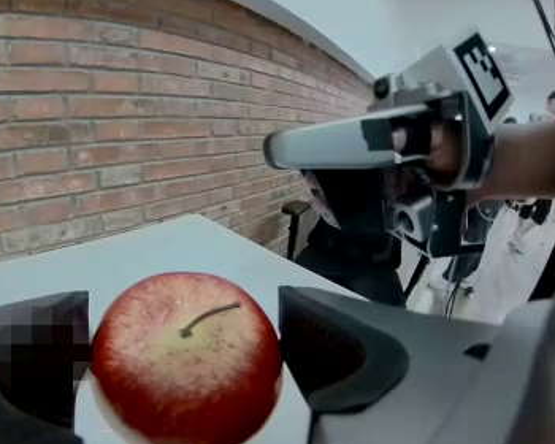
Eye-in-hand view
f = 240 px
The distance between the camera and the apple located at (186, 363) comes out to 0.06 m.
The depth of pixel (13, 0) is 0.14 m.
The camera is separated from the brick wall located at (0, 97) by 0.20 m.
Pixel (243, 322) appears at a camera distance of 0.08 m.
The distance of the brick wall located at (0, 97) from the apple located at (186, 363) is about 0.54 m.
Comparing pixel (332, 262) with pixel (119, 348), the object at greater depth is pixel (332, 262).
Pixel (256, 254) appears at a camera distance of 0.57 m.
